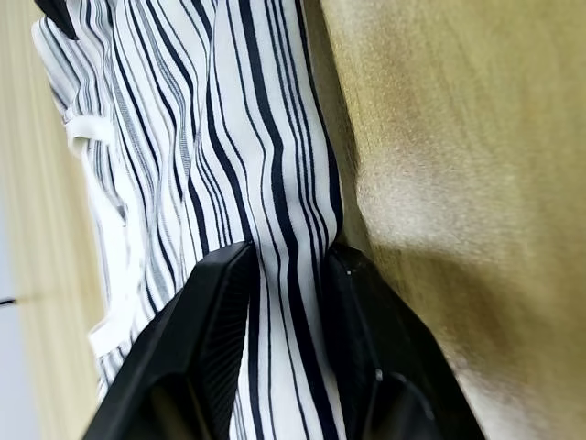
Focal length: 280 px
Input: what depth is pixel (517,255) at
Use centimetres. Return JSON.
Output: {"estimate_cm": 6.3}
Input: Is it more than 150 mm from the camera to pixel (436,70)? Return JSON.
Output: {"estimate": false}
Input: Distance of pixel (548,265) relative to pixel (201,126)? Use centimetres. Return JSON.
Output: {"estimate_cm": 12.0}
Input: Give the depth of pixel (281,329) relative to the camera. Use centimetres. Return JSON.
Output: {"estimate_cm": 8.9}
